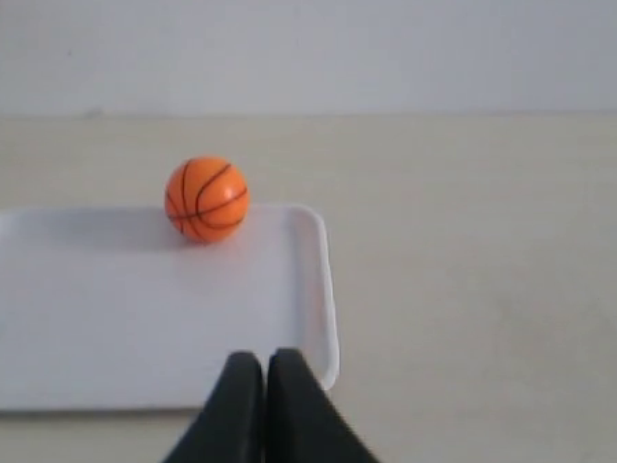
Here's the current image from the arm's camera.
Query: Going by depth from the camera, is point column 367, row 400 the nearer one relative to point column 403, row 272? Write 1 for yes and 0 for no.
Result: 1
Query: Given 80 centimeters, is the orange ball at column 208, row 198 nearer the camera than that? Write 1 for yes and 0 for no.
Result: 1
Query: What is the depth value of point column 307, row 41? Roughly is fine.
Result: Around 64 centimeters.
Query: Ranking the white tray at column 76, row 315 and point column 74, row 209 by distance from the camera, which comes out farther?
Result: Point column 74, row 209 is deeper.
Query: distance from camera to point column 117, row 245? Roughly is fine.
Result: Estimated at 49 centimeters.
